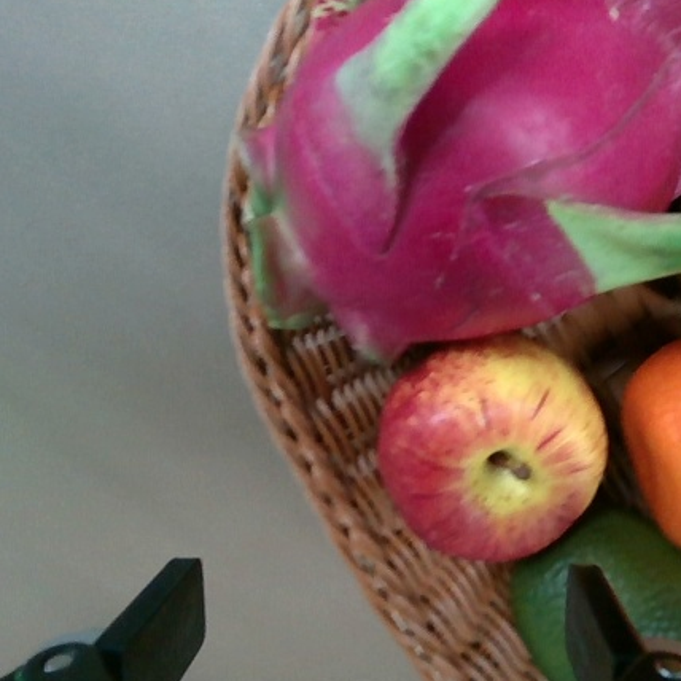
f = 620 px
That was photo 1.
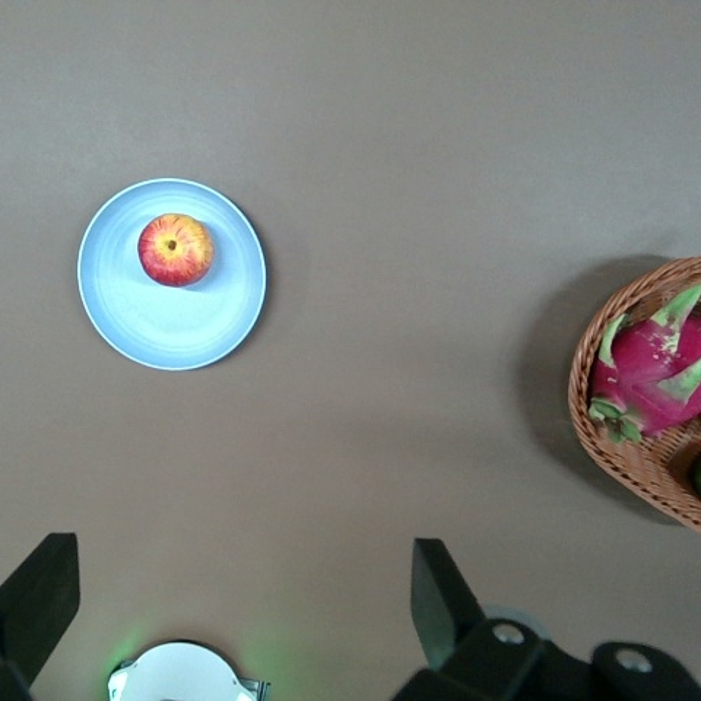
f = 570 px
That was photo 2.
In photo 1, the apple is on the right.
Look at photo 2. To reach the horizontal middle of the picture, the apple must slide right.
